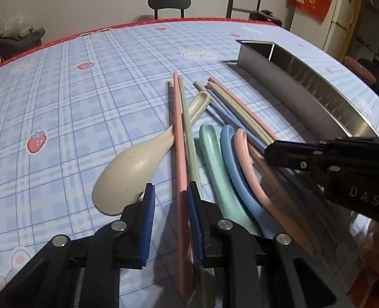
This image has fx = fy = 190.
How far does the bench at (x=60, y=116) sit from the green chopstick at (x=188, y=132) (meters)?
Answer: 0.143 m
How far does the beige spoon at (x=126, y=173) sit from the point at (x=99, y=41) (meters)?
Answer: 0.341 m
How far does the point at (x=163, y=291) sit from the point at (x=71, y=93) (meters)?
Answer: 0.235 m
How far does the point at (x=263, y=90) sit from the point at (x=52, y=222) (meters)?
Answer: 0.284 m
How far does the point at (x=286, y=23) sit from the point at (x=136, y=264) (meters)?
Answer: 2.415 m
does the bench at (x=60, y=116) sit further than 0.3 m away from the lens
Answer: no
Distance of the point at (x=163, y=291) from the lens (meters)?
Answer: 0.097 m
